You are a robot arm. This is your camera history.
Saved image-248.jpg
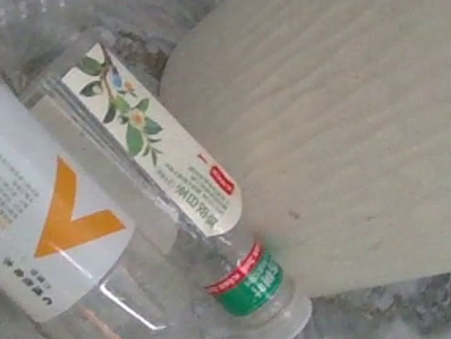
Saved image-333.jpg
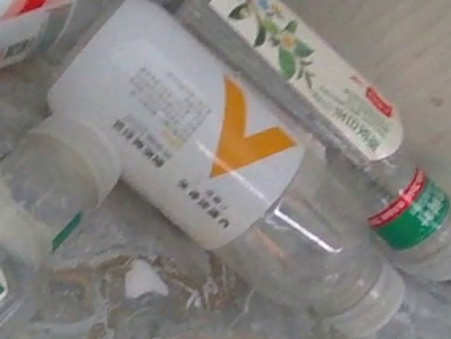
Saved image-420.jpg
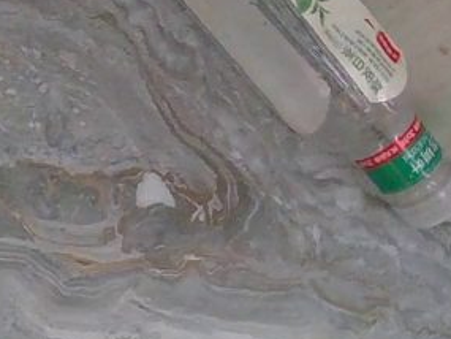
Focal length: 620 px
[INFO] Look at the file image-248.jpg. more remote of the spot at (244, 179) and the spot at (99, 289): the spot at (244, 179)
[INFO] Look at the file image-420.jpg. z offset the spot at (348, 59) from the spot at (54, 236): 0.049 m
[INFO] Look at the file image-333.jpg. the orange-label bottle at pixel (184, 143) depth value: 0.249 m
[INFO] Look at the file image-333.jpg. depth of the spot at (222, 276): 0.306 m
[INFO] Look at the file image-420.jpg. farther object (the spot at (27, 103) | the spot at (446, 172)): the spot at (446, 172)
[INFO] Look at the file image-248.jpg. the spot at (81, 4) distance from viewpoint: 0.401 m
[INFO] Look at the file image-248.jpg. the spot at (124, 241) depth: 0.272 m
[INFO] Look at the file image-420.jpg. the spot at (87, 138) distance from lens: 0.287 m
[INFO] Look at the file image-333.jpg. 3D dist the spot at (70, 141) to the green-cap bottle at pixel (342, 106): 0.139 m
